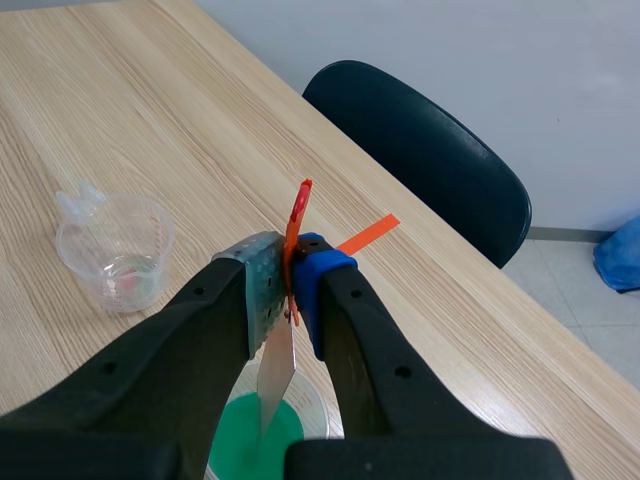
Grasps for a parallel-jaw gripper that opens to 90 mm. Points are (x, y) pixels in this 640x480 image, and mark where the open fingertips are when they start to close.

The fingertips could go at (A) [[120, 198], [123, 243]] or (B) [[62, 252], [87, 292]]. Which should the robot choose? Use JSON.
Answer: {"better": "A", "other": "too_narrow"}

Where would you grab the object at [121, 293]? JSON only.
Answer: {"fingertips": [[41, 201], [111, 245]]}

